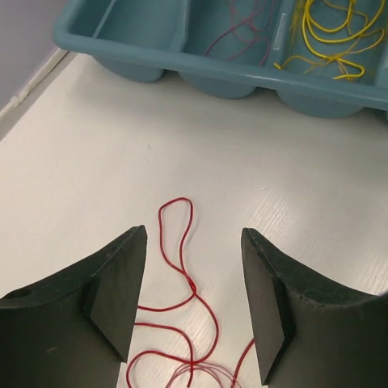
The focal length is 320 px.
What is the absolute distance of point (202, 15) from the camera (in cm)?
41.7

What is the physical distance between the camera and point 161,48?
43.3 cm

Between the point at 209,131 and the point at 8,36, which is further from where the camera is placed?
the point at 8,36

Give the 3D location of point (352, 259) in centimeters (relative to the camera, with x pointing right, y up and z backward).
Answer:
(16.7, -6.9, -32.5)

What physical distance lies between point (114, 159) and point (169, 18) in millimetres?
222

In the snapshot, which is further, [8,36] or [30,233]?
[8,36]

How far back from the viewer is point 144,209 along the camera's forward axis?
1.255 feet

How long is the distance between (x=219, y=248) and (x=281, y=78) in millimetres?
188

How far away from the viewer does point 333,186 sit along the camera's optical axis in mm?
355

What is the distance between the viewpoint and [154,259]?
1.180 ft

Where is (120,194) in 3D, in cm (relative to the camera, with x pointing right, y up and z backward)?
(-9.0, -0.1, -39.4)

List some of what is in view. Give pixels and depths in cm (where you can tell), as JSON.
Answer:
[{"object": "tray", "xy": [211, 77], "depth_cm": 33.0}, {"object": "loose red strand", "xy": [178, 199]}]

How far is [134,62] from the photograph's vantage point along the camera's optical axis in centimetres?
35.2

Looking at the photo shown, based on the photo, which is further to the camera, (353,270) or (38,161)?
(38,161)

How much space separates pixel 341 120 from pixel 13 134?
0.442m

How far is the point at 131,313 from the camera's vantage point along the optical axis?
120 millimetres

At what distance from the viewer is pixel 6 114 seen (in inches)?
18.84

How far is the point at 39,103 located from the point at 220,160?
282 millimetres
